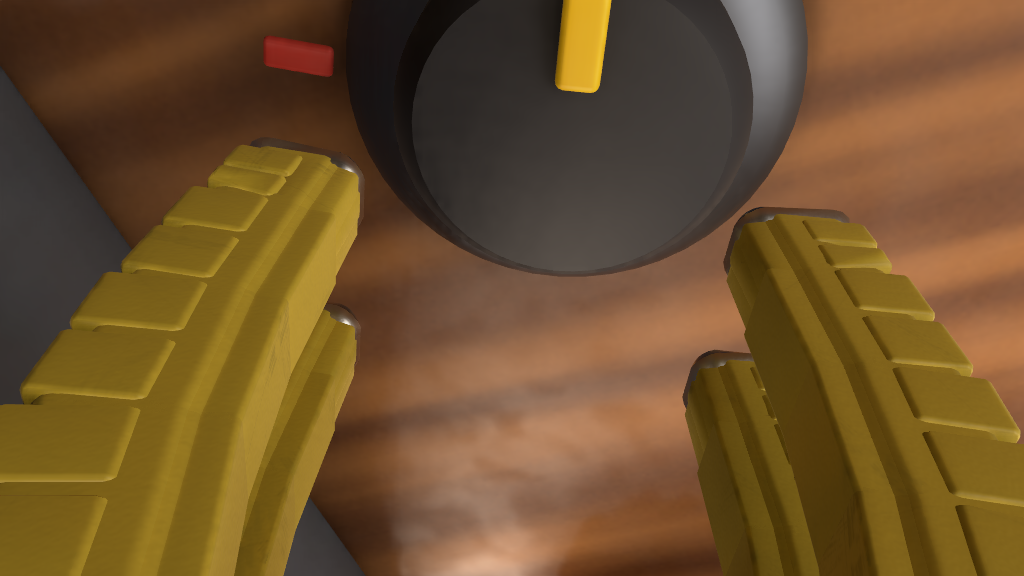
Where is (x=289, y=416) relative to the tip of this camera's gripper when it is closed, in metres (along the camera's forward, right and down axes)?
(-0.018, -0.038, 0.017)

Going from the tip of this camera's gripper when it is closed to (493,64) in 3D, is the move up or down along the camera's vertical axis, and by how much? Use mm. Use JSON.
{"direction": "up", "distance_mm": 53}

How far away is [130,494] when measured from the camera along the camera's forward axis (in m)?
0.074

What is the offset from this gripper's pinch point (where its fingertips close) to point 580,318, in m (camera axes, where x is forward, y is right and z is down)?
(0.137, 0.019, 0.008)

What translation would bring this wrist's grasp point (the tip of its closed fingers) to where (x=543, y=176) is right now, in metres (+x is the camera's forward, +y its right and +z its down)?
(0.058, 0.004, -0.029)

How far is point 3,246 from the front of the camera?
0.231m

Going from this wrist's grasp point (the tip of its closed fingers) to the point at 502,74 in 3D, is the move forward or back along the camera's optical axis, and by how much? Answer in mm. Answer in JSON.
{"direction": "forward", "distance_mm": 45}

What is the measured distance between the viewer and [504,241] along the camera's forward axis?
0.219m

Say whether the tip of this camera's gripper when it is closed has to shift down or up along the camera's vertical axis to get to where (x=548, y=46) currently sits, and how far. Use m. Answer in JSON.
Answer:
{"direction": "up", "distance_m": 0.056}

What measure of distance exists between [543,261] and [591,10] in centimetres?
6.8

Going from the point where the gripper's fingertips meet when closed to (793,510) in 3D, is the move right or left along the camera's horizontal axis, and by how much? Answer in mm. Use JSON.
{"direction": "right", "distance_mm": 37}

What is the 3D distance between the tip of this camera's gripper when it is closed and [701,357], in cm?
3.3

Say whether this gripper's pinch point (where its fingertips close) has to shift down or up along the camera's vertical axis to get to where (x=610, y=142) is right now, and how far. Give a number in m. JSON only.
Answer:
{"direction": "up", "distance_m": 0.037}

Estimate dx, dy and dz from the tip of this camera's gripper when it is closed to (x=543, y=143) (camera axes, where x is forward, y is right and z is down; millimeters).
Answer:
(53, 3, -37)

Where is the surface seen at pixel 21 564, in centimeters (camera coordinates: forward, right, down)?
(6.7, -3.9, 2.2)

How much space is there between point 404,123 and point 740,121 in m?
0.081

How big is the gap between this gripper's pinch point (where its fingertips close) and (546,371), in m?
0.154

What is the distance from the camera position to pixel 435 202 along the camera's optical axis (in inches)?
8.52

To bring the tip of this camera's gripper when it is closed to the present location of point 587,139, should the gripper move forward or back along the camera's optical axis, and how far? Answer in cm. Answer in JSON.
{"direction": "forward", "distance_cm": 5.2}

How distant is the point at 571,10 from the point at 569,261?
2.64 inches
